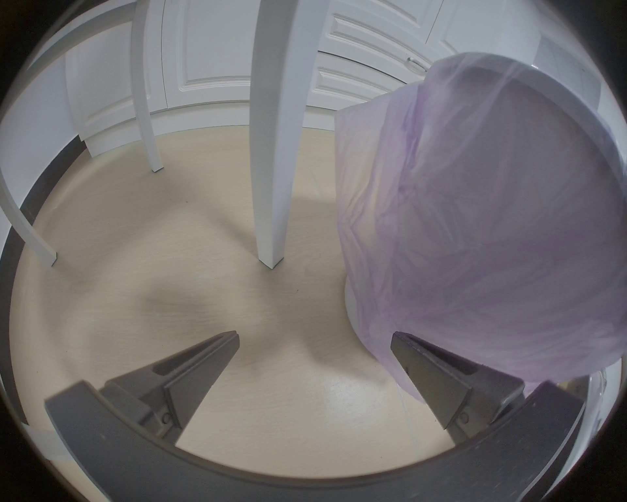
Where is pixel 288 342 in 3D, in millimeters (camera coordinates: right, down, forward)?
(-27, 101, 175)

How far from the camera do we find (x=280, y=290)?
8.11 inches

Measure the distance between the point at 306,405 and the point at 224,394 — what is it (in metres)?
0.09

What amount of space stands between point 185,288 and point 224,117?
0.56m

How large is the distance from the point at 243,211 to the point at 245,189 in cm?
6.0

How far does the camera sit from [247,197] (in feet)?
0.92

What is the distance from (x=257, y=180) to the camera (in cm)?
11.9

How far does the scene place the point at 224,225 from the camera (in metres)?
0.24

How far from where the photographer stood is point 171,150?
1.090 feet

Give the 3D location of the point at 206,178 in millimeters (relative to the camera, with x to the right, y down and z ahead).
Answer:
(-215, -148, 291)

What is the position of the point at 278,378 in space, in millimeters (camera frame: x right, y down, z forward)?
(-37, 133, 151)

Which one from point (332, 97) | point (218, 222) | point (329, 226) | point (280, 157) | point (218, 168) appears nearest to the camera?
point (280, 157)

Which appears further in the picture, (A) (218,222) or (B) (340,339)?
(A) (218,222)

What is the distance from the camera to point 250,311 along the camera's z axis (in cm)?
18.3

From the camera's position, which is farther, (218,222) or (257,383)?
(218,222)

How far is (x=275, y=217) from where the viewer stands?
14.5 centimetres

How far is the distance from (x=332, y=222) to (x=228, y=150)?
333mm

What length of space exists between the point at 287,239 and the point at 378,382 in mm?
230

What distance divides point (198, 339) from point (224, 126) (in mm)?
620

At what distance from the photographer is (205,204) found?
0.831 ft

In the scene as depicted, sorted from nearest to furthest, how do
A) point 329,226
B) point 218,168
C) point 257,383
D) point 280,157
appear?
1. point 280,157
2. point 257,383
3. point 329,226
4. point 218,168

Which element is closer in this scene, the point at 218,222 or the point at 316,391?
the point at 316,391

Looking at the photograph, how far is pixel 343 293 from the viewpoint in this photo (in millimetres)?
224
